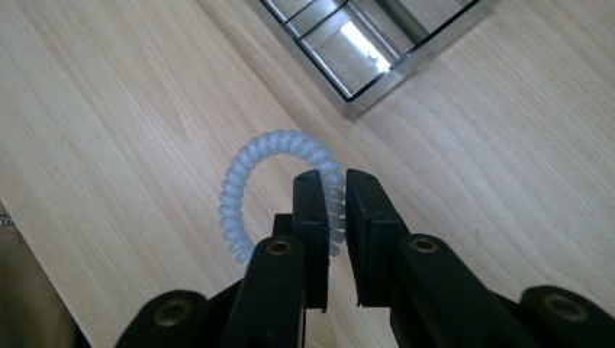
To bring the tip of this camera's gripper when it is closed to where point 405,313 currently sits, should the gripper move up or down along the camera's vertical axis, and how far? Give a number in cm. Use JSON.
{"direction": "down", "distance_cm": 2.2}

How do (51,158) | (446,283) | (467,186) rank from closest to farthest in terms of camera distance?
(446,283), (467,186), (51,158)

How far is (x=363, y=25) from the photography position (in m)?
0.194

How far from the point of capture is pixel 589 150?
17.8 cm

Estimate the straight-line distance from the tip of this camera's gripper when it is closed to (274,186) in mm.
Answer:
81

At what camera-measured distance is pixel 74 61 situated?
8.13 inches

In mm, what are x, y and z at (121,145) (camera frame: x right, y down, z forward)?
(-117, -19, 198)

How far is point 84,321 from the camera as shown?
7.42 inches

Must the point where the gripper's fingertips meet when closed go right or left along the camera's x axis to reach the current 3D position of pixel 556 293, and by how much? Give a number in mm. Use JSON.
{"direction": "right", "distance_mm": 37}

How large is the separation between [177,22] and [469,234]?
223 mm

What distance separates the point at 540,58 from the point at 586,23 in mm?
34

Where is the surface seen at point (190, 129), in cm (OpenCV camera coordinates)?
(-7.2, -2.8, 19.6)

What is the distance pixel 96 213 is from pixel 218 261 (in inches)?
3.29

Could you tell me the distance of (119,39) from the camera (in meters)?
0.206

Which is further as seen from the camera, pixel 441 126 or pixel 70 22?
pixel 70 22

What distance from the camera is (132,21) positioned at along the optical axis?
20.7cm

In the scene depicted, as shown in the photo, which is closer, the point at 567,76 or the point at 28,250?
the point at 567,76

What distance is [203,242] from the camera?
0.188m

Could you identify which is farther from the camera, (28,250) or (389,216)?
(28,250)

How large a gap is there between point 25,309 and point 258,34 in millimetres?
230

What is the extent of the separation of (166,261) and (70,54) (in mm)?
152

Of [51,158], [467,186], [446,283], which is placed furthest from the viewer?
[51,158]

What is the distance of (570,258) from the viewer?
0.173 meters

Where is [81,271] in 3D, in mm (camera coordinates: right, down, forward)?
(-138, 60, 192)

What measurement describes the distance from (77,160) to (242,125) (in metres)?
0.109

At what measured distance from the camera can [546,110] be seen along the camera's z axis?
0.182 m

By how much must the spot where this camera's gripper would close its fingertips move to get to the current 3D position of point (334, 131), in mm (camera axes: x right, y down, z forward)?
(8, -34, 77)
